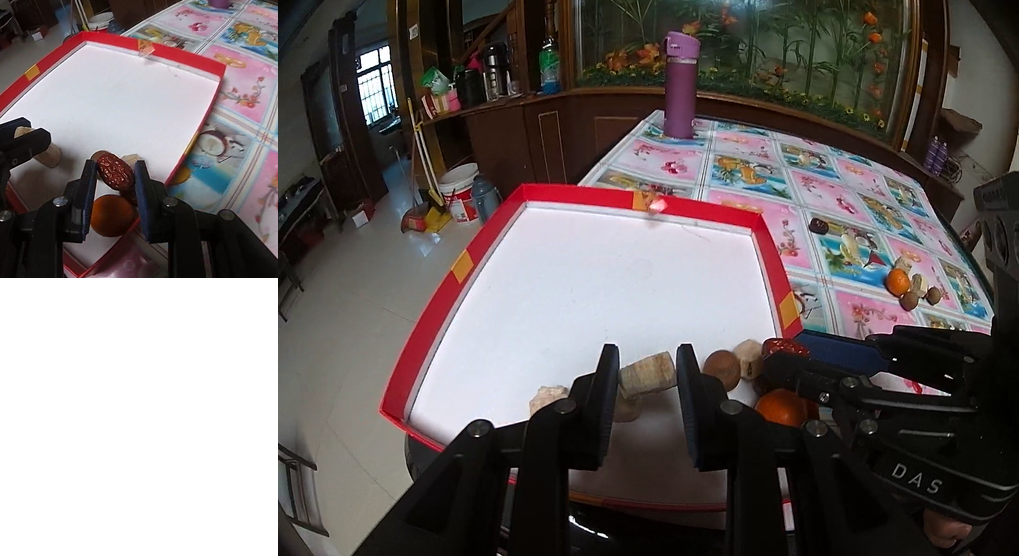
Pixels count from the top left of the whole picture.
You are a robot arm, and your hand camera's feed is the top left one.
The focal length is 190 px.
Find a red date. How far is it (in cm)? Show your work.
Position in the image: (116, 175)
Edges: (104, 182), (125, 161)
Apparent span = √((125 - 104)² + (182 - 161)²) = 30 px
Actual span ≈ 1.9 cm
Distance = focal length · actual span / apparent span = 190 · 1.9 / 30 = 12.0 cm
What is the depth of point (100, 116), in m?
0.218
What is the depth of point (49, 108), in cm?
24.7
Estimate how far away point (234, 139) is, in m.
0.163
